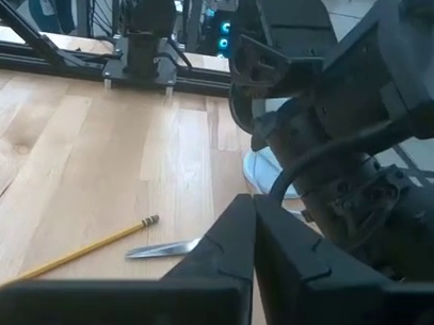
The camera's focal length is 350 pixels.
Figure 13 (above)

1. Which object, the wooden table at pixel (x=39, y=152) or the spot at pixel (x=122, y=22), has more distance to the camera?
the spot at pixel (x=122, y=22)
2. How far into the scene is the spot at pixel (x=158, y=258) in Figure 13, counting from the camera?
350 mm
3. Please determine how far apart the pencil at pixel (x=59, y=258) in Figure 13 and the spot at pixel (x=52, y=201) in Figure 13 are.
82 mm
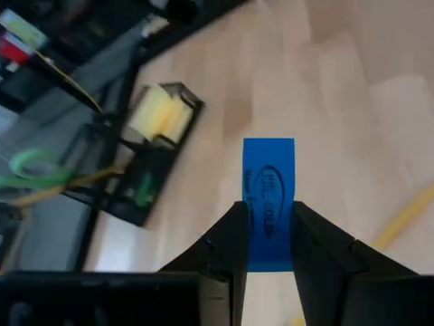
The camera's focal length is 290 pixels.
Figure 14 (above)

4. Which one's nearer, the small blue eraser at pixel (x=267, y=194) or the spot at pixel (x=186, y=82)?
the small blue eraser at pixel (x=267, y=194)
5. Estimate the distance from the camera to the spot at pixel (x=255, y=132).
362 mm
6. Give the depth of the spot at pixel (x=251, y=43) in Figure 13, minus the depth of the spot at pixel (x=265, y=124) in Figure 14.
-124 mm
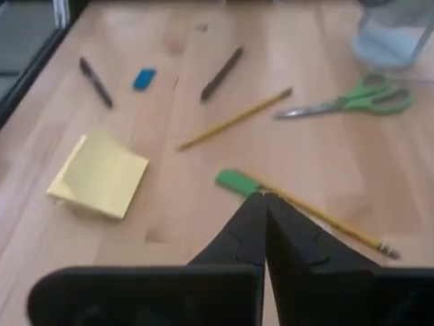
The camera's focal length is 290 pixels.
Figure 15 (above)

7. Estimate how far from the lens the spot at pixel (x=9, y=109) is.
440 mm
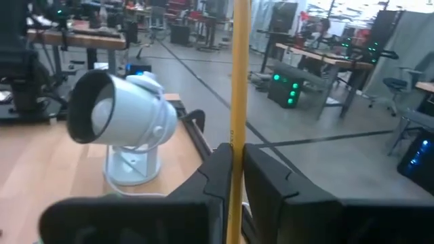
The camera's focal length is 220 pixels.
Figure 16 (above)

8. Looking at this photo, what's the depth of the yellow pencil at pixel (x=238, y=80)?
99 mm
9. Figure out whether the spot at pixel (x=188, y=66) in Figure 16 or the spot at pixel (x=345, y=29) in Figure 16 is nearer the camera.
the spot at pixel (x=345, y=29) in Figure 16
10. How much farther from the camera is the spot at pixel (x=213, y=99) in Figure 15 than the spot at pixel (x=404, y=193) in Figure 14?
193 mm
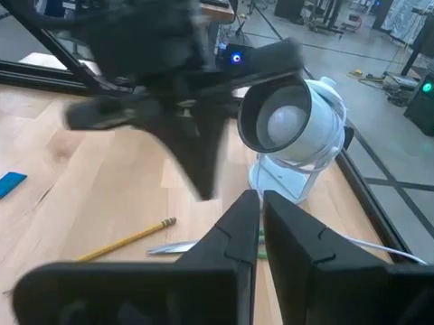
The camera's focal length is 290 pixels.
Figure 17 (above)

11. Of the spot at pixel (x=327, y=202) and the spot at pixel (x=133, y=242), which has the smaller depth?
the spot at pixel (x=133, y=242)
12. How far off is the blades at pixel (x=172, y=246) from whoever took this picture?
359 mm
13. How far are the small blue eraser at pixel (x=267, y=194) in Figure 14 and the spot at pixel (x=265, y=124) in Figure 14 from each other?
257 mm
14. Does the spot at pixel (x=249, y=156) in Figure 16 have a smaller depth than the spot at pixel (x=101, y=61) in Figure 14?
yes
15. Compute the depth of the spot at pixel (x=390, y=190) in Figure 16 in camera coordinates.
1799 mm
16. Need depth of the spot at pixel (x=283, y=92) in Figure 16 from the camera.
3158 mm
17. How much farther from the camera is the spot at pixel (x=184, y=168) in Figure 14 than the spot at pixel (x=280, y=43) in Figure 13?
186 mm
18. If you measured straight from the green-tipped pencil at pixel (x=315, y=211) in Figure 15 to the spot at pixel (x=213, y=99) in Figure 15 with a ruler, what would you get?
213 mm
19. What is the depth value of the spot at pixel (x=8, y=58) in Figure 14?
2170 mm
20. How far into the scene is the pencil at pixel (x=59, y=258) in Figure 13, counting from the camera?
326 mm
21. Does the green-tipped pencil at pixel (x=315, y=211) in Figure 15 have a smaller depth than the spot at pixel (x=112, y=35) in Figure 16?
yes
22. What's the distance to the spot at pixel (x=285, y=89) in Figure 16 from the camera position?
3121 mm
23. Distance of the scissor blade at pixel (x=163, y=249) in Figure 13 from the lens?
358 mm
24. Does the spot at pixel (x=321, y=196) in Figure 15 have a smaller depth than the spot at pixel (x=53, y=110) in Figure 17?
yes
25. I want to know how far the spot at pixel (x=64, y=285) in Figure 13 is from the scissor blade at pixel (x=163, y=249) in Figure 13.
333 mm
